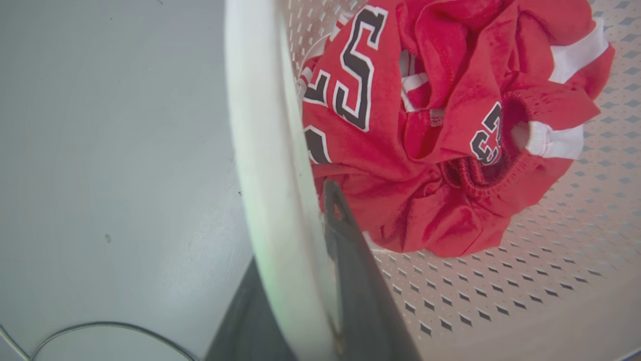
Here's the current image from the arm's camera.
Check whether the distance from the camera to the surface at 479,120 is below 40 cm.
Answer: Yes.
